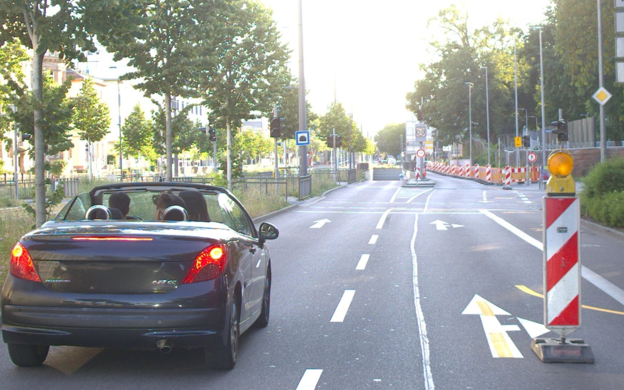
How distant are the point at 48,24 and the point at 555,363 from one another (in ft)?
35.5

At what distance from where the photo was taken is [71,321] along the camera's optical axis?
8810 mm

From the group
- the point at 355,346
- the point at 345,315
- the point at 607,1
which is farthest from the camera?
the point at 607,1

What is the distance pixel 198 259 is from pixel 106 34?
31.5 ft

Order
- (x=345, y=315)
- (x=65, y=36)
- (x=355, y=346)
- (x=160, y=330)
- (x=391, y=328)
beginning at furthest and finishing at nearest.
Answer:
(x=65, y=36), (x=345, y=315), (x=391, y=328), (x=355, y=346), (x=160, y=330)

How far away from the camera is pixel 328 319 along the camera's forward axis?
41.5 ft

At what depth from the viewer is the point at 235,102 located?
127 ft

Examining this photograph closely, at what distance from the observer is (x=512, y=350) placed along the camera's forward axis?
35.5 ft

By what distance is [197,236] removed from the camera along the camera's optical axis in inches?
355

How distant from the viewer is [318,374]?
9404 mm

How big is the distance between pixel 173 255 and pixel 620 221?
22910 mm

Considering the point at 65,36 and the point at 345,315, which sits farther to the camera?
the point at 65,36

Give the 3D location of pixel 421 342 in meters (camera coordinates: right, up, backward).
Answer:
(0.94, -1.26, -11.24)

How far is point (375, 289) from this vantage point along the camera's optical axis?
1566 cm

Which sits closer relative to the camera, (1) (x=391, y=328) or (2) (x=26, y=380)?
(2) (x=26, y=380)

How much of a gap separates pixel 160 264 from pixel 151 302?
26 cm

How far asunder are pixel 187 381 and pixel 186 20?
19396 millimetres

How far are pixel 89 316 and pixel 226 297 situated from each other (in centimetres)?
94

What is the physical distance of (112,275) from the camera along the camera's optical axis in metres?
8.82

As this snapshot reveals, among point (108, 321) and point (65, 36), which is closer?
point (108, 321)

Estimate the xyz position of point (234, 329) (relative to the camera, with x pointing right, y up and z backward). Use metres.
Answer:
(-0.55, -0.96, -9.34)

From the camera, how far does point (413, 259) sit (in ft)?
66.3

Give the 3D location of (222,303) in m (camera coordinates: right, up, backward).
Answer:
(-0.62, -0.74, -8.98)
